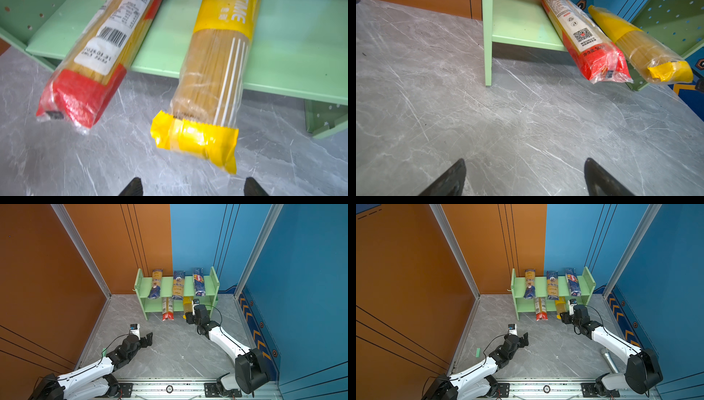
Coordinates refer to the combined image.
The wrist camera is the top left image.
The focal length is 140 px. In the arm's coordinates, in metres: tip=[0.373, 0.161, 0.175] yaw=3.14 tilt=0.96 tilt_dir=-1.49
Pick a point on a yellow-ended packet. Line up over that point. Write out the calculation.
Yellow-ended packet: at (208, 90)
Spot straight below the gripper: (205, 184)
Offset right in the image ≈ 0.013 m
Offset up in the image ≈ 0.065 m
Image right, in the arm's axes = (cos(yaw), sin(yaw)) = (cos(3.14), sin(3.14)) = (-1.000, 0.002)
Image up, in the arm's axes = (-sin(yaw), cos(yaw)) = (-0.002, -1.000)
Move = offset right × image right + offset up × image up = 0.013 × (-1.000, 0.002) + 0.065 × (-0.002, -1.000) = (-0.013, -0.065) m
Goal = tip + move = (0.373, 0.161) + (-0.013, -0.065) = (0.360, 0.096) m
Length of the move = √((-0.013)² + (-0.065)²) = 0.066 m
Lined up to begin with (within 0.02 m)? 0.066 ≥ 0.02, so no
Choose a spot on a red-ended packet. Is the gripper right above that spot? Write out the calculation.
Red-ended packet: at (84, 90)
Spot straight below the gripper: (205, 184)
Offset right in the image ≈ -0.113 m
Offset up in the image ≈ 0.081 m
Image right, in the arm's axes = (cos(yaw), sin(yaw)) = (cos(3.14), sin(3.14)) = (-1.000, 0.002)
Image up, in the arm's axes = (-sin(yaw), cos(yaw)) = (-0.002, -1.000)
Move = offset right × image right + offset up × image up = -0.113 × (-1.000, 0.002) + 0.081 × (-0.002, -1.000) = (0.113, -0.081) m
Goal = tip + move = (0.373, 0.161) + (0.113, -0.081) = (0.486, 0.080) m
Length of the move = √(0.113² + (-0.081)²) = 0.139 m
Lined up (within 0.02 m)? 0.139 ≥ 0.02, so no
